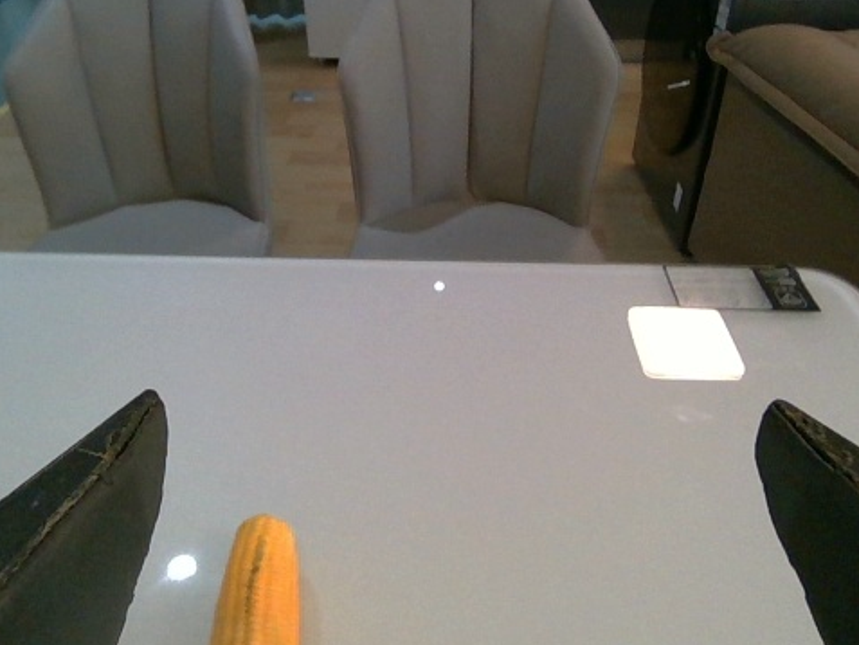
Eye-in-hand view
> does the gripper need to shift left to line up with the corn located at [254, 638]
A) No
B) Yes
B)
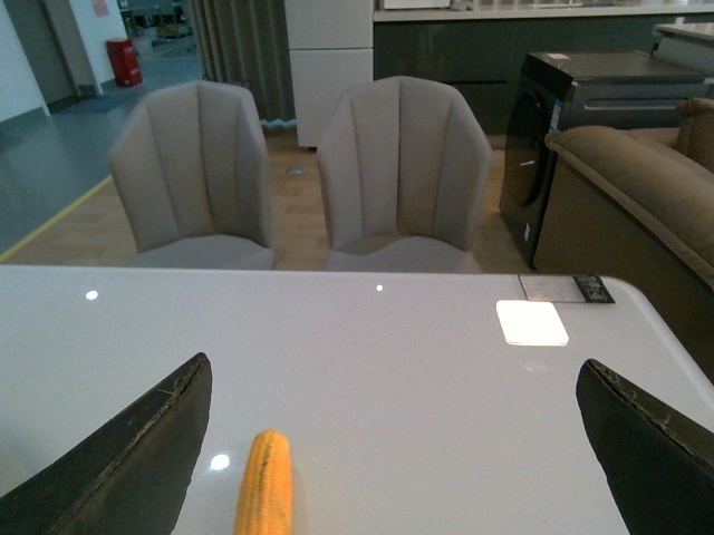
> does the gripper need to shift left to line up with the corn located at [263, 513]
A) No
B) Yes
B)
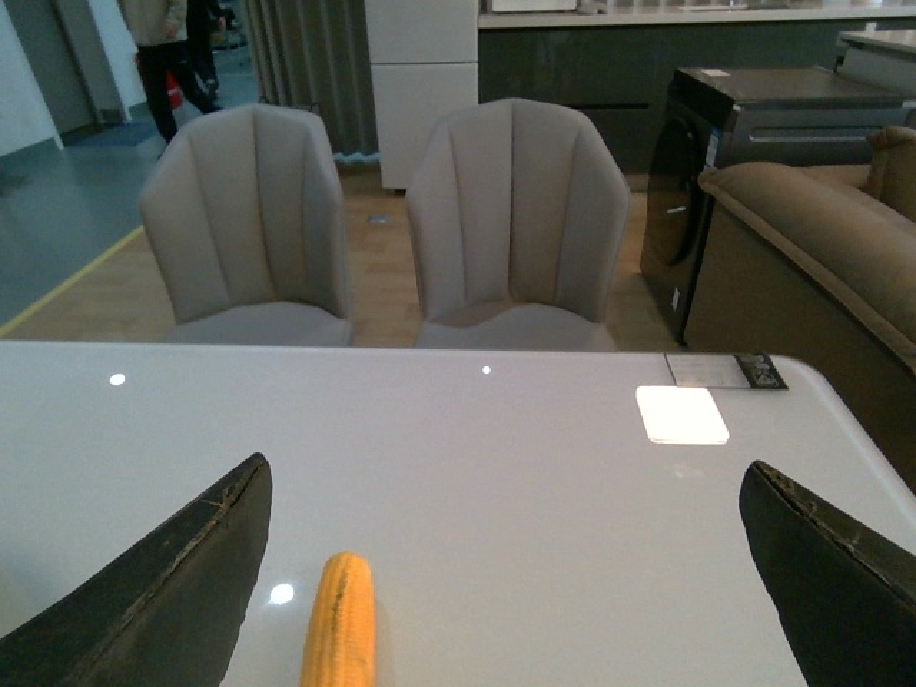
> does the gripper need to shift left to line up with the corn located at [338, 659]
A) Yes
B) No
A)
